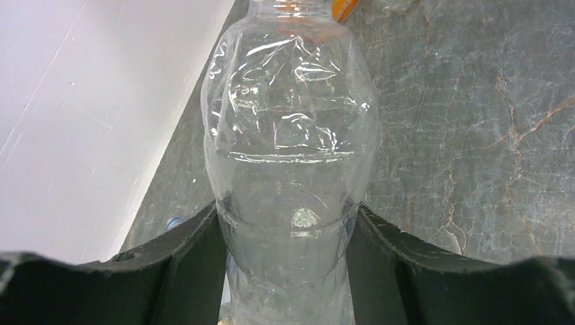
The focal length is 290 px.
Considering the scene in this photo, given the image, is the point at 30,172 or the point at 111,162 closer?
the point at 30,172

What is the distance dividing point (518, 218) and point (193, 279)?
10.85 inches

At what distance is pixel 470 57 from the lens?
1.051ft

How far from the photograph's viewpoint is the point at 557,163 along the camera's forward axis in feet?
0.804

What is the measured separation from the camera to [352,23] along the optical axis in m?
0.443

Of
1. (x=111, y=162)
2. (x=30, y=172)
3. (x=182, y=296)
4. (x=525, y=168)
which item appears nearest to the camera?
(x=182, y=296)

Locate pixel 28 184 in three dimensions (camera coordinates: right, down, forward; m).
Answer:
(-0.460, 0.037, 0.506)

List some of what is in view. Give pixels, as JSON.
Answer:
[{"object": "unlabelled clear plastic bottle", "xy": [291, 136]}]

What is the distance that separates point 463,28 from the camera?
337mm

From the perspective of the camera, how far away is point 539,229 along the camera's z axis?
9.35 inches

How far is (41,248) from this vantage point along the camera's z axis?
534 mm

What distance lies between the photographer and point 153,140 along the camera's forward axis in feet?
2.133

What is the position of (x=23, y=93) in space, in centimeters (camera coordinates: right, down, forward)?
(-44.7, -11.7, 48.3)

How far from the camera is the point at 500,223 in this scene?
25.4 centimetres

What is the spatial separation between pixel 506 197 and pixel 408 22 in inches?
9.98

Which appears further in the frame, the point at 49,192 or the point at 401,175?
the point at 49,192

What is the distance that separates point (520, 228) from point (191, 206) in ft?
1.507

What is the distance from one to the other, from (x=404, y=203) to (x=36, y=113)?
23.70 inches
